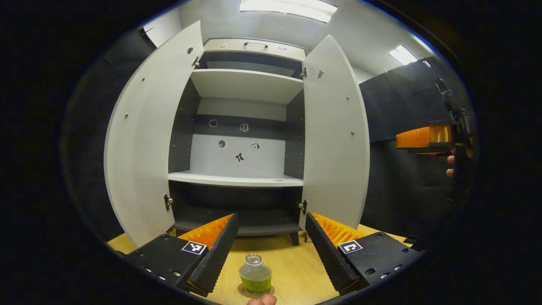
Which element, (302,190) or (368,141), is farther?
(302,190)

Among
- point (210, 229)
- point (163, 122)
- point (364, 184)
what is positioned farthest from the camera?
point (163, 122)

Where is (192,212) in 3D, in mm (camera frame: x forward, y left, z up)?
(467, 336, -284)

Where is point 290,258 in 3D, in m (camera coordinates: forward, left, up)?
(0.362, -0.067, -0.447)

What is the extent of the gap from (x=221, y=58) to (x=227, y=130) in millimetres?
422

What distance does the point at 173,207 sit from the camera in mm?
344

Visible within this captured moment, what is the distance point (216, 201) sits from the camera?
0.618 meters

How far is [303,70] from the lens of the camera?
1.573 feet

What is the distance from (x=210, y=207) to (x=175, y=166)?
0.950 ft

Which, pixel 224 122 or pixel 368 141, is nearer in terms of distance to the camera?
pixel 368 141

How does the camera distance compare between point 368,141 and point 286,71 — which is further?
point 286,71

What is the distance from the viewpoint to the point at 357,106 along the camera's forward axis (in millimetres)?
235

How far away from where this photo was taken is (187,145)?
53.7 cm

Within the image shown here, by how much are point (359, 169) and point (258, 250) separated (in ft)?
1.636

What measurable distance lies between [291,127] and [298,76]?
0.280 meters

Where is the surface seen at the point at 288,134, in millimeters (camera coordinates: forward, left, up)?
(663, -85, 100)

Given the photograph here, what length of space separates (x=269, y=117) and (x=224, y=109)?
0.236 m

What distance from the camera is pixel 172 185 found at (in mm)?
363

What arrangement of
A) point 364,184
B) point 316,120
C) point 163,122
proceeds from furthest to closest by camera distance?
point 316,120
point 163,122
point 364,184

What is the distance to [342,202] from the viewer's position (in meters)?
0.264

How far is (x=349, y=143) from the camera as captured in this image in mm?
266

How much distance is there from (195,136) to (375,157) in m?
1.222

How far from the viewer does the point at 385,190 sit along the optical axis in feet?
2.406
